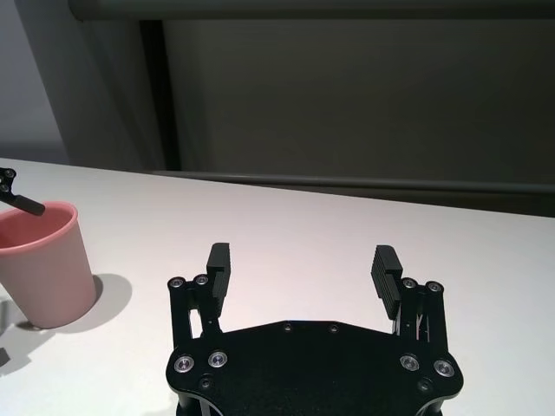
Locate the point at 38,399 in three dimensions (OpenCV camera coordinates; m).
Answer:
(-0.154, 0.121, 0.217)

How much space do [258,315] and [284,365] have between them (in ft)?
0.629

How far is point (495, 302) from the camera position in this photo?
12.51 inches

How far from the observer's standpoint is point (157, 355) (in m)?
0.250

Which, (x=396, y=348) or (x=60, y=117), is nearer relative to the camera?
(x=396, y=348)

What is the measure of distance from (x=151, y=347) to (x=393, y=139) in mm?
775

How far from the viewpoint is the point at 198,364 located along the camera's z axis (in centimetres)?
10.3

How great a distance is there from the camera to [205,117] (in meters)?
0.935

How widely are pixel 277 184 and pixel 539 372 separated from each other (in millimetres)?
547

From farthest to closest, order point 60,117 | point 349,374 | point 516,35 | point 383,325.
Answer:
1. point 516,35
2. point 60,117
3. point 383,325
4. point 349,374

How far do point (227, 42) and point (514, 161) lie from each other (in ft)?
2.509

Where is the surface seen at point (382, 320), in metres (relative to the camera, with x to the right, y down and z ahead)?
(0.088, 0.092, 0.290)

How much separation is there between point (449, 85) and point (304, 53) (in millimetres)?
341

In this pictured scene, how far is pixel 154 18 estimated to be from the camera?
0.651m

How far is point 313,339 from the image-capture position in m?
0.112

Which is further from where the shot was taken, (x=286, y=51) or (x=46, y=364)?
(x=286, y=51)

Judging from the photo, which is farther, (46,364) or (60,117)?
(60,117)

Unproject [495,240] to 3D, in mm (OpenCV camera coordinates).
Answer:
(261, 35, 410)

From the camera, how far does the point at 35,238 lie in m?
0.288

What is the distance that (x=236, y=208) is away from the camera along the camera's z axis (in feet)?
1.467

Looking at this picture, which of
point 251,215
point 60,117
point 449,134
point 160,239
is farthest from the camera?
point 449,134

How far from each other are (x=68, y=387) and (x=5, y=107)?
581 mm

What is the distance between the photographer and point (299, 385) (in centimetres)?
9.8
